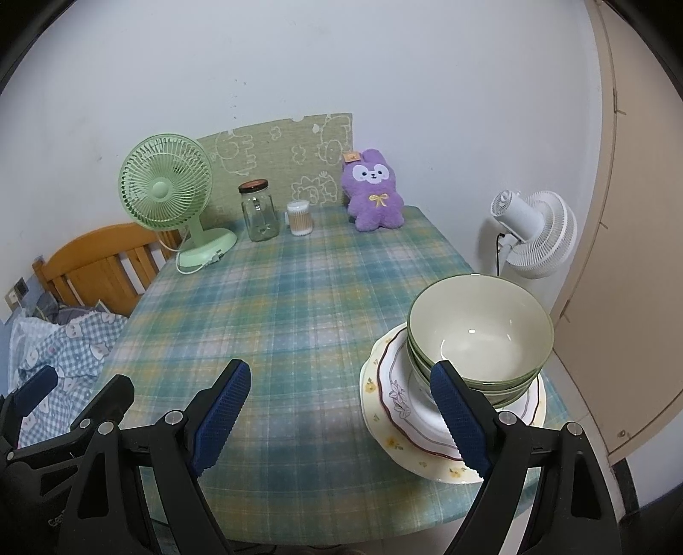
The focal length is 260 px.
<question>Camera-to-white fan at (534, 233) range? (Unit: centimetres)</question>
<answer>59.2 cm</answer>
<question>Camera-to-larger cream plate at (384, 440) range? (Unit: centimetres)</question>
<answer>20.6 cm</answer>
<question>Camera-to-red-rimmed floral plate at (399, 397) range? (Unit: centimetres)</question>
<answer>23.7 cm</answer>
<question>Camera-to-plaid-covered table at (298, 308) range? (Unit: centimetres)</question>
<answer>41.8 cm</answer>
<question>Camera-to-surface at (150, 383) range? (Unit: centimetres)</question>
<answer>30.4 cm</answer>
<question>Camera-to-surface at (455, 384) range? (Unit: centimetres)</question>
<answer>9.0 cm</answer>
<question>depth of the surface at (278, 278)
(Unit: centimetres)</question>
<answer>48.9 cm</answer>
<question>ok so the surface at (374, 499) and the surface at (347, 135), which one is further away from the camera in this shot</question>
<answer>The surface at (347, 135)</answer>
